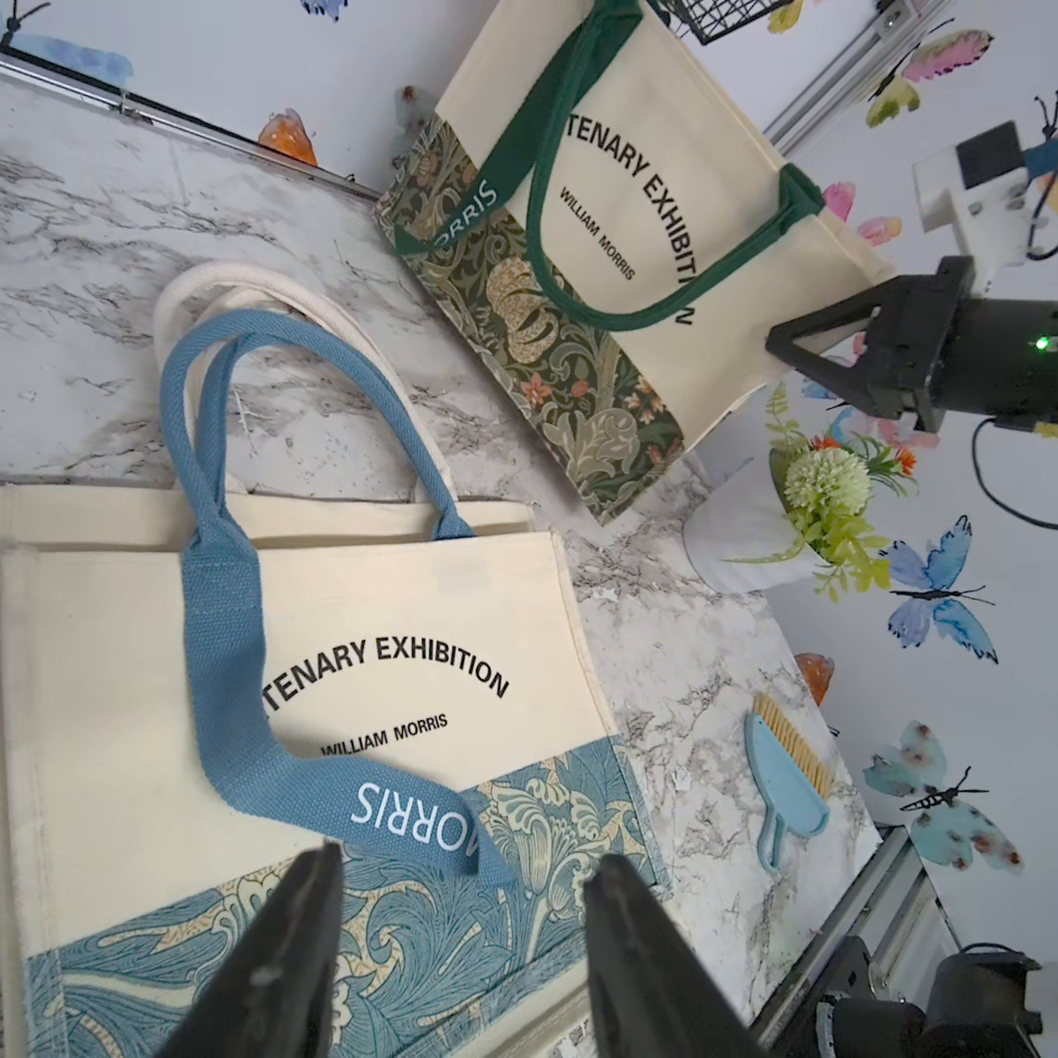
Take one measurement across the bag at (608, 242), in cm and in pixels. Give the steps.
True size ≈ 31.6 cm
Endpoints: (456, 75), (747, 395)
Size in the image = √((747 - 456)² + (395 - 75)²) = 433 px
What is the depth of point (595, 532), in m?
0.559
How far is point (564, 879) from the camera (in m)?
0.359
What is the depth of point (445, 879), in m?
0.316
